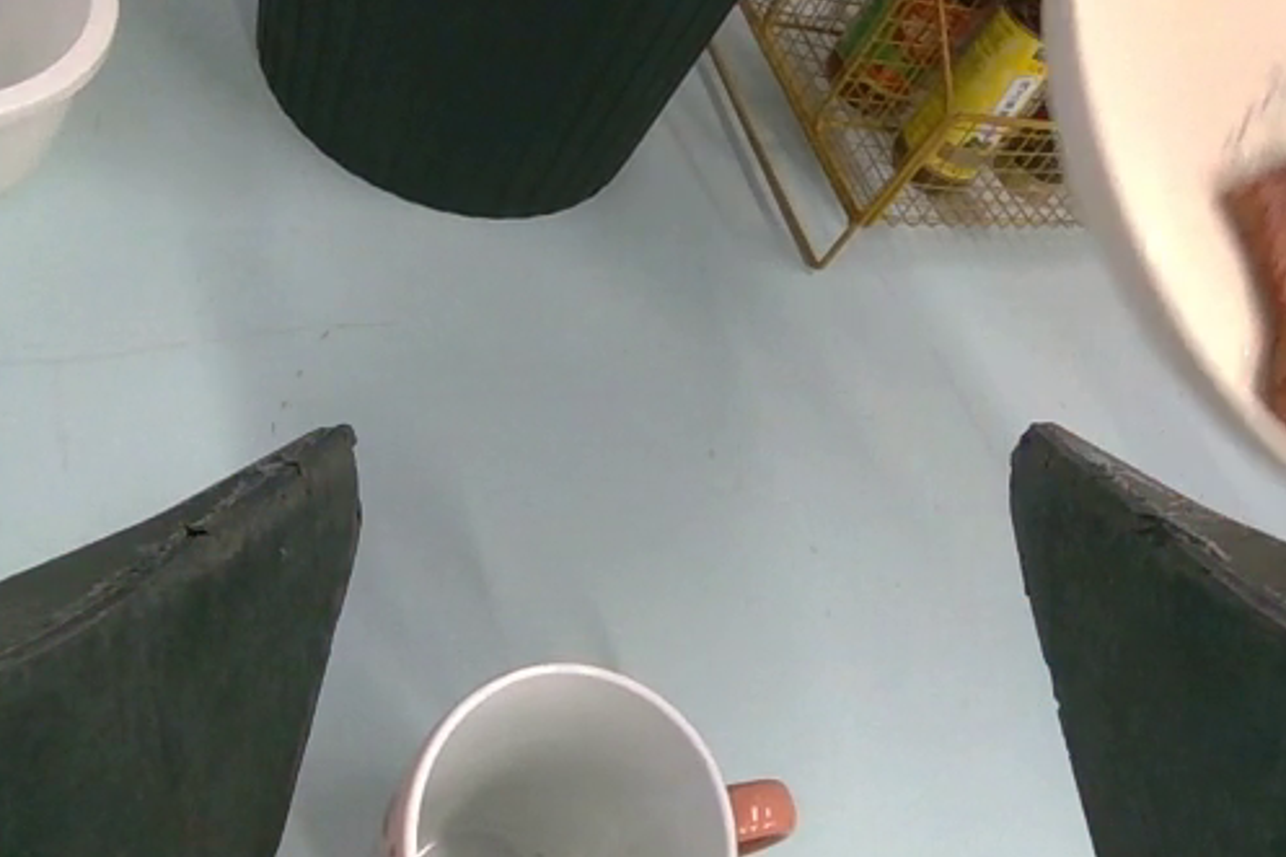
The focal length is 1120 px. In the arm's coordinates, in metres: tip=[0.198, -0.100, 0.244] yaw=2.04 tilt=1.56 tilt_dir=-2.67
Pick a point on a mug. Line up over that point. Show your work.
Mug: at (567, 814)
Going straight down, the gripper lands at: (432, 765)
Gap right in the picture ≈ 0.051 m
Gap up in the picture ≈ 0.009 m (as if seen from straight overhead; perspective puts the point's pixel below the landing spot)
Picture right, in the arm's axes = (cos(yaw), sin(yaw)) = (cos(2.04), sin(2.04)) = (-0.452, 0.892)
Picture up, in the arm's axes = (-sin(yaw), cos(yaw)) = (-0.892, -0.452)
Move = gap right × picture right + gap up × picture up = 0.051 × (-0.452, 0.892) + 0.009 × (-0.892, -0.452) = (-0.031, 0.041) m
New position = tip + move = (0.198, -0.100) + (-0.031, 0.041) = (0.167, -0.059) m
Length of the move = √((-0.031)² + 0.041²) = 0.051 m
Lined up before moving (within 0.02 m)? 0.051 ≥ 0.02, so no
